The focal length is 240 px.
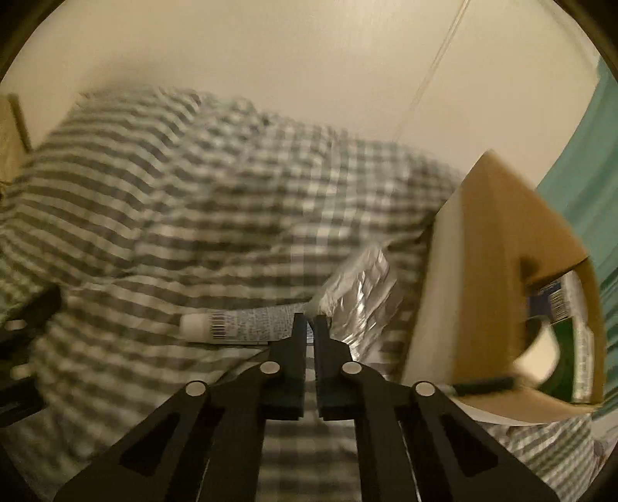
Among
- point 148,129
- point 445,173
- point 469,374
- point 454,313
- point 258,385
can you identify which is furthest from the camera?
point 445,173

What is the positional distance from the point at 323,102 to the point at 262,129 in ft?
0.340

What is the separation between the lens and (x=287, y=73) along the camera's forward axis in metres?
0.224

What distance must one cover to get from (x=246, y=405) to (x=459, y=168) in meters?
0.409

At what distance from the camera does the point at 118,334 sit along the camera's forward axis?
116 millimetres

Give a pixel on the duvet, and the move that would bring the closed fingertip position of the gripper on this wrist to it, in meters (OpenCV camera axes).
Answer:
(193, 192), offset (-0.099, -0.092, 0.052)

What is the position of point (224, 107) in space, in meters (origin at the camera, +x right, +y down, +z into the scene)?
(-0.088, -0.157, 0.202)

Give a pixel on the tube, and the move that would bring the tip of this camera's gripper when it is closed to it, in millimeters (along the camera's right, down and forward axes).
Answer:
(239, 328), offset (-47, 9, 17)

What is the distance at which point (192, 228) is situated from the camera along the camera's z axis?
0.170 m

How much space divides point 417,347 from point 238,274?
0.462 feet

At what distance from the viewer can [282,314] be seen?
6.19 inches

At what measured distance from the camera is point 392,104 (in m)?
0.249

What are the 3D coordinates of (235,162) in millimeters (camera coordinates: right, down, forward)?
(-67, -88, 198)

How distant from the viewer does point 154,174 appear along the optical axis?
16.8 centimetres

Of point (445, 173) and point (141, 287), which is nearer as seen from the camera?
point (141, 287)

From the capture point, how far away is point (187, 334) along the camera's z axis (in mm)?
137

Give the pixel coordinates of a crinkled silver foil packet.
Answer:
[362,297]

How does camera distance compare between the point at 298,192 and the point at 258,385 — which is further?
the point at 298,192

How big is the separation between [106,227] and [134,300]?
0.068 meters

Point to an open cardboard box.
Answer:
(498, 270)

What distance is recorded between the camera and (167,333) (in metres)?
0.133
